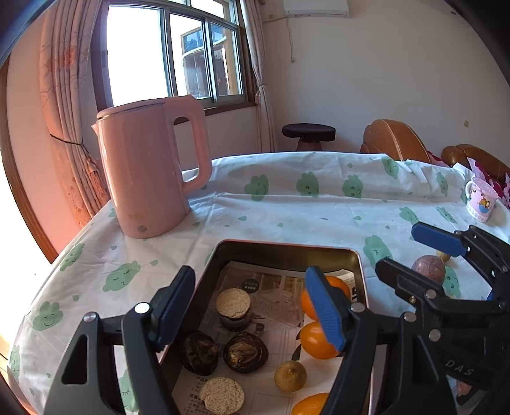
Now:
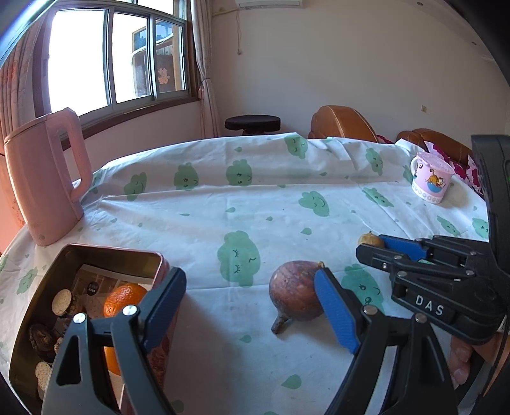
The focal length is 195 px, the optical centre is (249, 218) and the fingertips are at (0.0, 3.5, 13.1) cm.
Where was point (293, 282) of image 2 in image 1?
[432, 267]
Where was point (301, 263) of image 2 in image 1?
[431, 256]
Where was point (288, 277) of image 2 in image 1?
[429, 264]
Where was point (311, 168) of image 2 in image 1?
[403, 187]
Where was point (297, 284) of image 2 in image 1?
[434, 268]
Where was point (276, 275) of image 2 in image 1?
[420, 263]
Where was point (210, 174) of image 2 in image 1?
[329, 185]
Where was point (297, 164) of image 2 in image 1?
[393, 183]
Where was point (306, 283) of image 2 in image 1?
[438, 267]
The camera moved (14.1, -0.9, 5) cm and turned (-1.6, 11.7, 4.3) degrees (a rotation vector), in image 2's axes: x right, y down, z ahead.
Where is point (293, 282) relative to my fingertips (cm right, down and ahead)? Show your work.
In image 1: (432, 267)
Lens distortion: too large to triangulate
Depth ~ 12.6 cm
Right of the camera ~ 3.0 cm
Down from the camera ~ 4.4 cm
Offset = (right, down, depth) - fingertips = (3.0, 4.4, 12.6) - (0.0, 3.5, 13.1) = (3.0, 0.9, -0.5) cm
Between the fingers? maybe
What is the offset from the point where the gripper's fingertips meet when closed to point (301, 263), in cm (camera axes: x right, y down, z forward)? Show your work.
In image 1: (431, 256)
Lens distortion: too large to triangulate
Depth ~ 13.8 cm
Right of the camera ~ 3.9 cm
Down from the camera ~ 3.3 cm
Offset = (right, down, depth) - fingertips = (3.9, 3.3, 13.8) - (0.0, 3.5, 13.1) = (3.9, -0.2, 0.7) cm
Between the fingers? maybe
